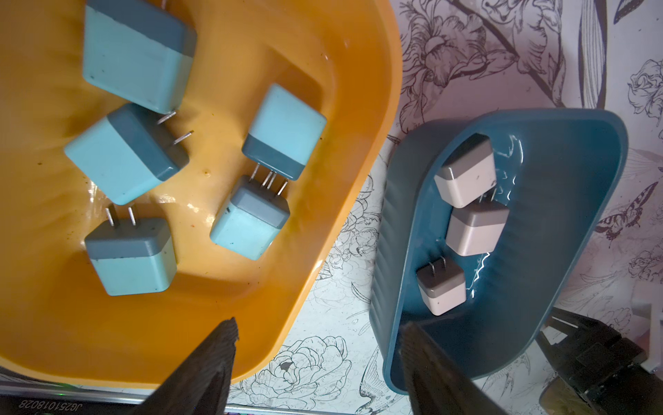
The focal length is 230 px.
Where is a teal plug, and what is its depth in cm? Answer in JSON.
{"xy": [130, 245], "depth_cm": 15.1}
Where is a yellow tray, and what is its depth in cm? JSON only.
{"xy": [77, 334], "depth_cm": 14.8}
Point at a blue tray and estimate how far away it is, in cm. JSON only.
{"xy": [560, 150], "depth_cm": 18.1}
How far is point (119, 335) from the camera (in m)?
0.160
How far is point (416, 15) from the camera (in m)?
0.162
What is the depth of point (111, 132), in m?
0.126
